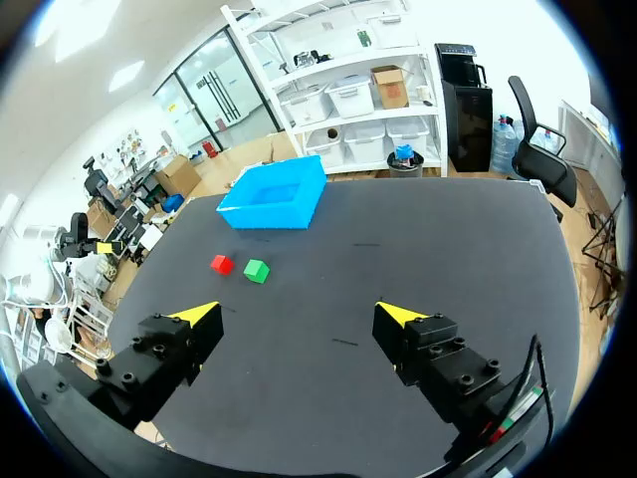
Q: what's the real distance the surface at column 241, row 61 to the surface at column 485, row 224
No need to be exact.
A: 380 cm.
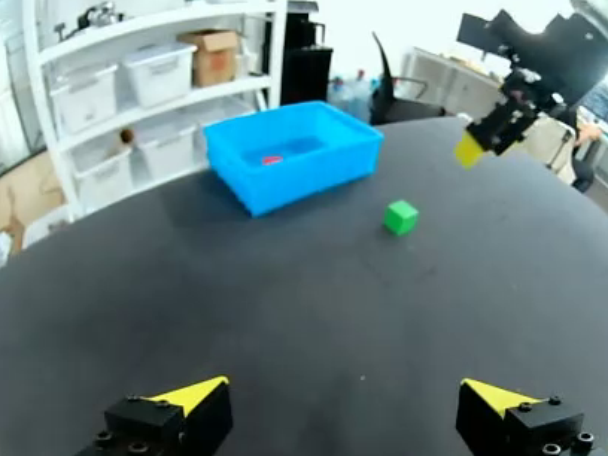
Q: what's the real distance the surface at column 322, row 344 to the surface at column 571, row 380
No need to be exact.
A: 30 cm.
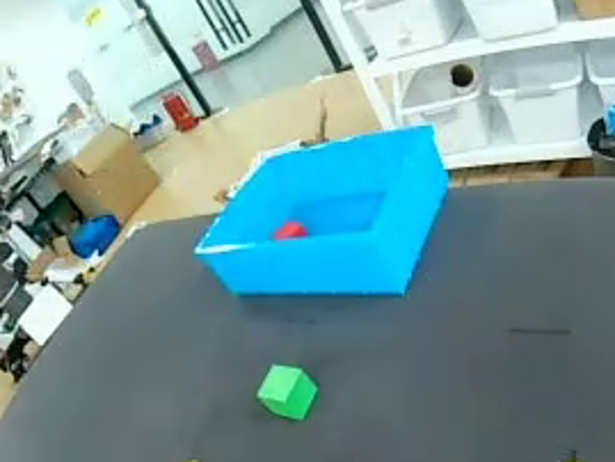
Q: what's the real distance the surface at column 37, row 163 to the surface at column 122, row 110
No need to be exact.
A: 124 cm.
